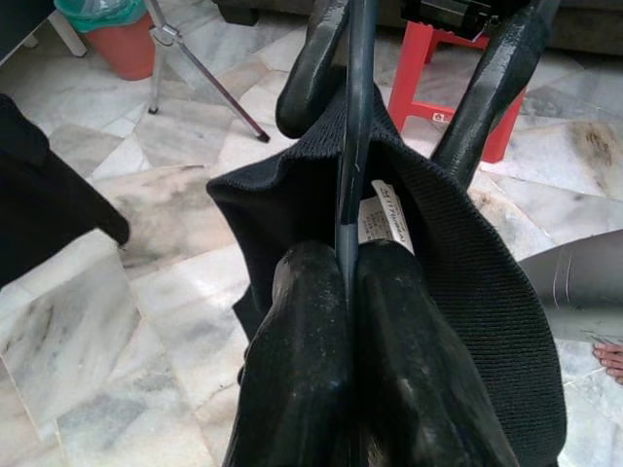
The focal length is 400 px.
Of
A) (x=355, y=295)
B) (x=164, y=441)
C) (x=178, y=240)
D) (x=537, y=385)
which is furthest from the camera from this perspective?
(x=178, y=240)

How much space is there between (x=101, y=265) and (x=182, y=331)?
29.4 centimetres

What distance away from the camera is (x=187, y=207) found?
1.053m

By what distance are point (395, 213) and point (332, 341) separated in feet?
0.150

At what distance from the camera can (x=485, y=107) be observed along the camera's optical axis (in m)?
0.128

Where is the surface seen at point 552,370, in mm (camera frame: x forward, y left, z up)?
(97, -59, -34)

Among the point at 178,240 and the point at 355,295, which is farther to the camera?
the point at 178,240

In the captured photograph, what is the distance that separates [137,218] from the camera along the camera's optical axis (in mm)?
1047

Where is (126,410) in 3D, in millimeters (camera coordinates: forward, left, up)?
(832, 406, -376)

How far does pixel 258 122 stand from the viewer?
1195mm

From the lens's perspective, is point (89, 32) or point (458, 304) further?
point (89, 32)

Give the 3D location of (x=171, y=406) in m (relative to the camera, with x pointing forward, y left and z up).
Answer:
(0.826, 0.305, -0.365)

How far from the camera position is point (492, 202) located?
39.20 inches

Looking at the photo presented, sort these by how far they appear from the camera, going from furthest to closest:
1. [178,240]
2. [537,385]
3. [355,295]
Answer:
1. [178,240]
2. [537,385]
3. [355,295]

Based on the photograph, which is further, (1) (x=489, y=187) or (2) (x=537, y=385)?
(1) (x=489, y=187)

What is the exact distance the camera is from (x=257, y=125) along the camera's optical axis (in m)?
1.125

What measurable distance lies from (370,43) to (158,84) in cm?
122.4

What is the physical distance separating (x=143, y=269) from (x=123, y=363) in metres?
0.227

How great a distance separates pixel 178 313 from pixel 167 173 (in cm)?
41.7

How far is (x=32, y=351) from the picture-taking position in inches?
35.90

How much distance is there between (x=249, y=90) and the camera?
1.264 meters

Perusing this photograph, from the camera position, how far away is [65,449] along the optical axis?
808mm

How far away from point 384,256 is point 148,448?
2.974 feet
